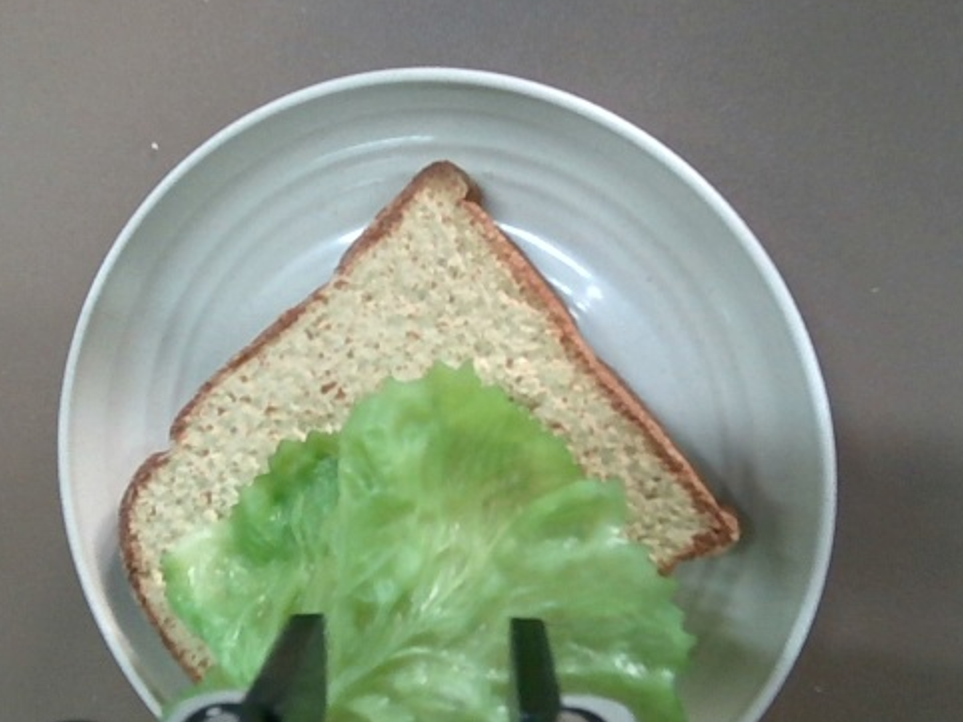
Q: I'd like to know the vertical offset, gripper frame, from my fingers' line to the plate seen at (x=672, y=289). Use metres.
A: up: 0.079m
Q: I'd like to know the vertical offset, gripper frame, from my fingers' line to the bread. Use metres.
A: up: 0.079m
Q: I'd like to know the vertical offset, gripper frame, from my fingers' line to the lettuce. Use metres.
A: up: 0.028m
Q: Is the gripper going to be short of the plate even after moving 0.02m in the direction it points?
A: yes
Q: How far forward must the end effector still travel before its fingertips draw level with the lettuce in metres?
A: 0.011m
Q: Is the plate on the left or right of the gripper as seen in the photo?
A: right
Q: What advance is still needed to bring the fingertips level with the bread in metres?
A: 0.037m
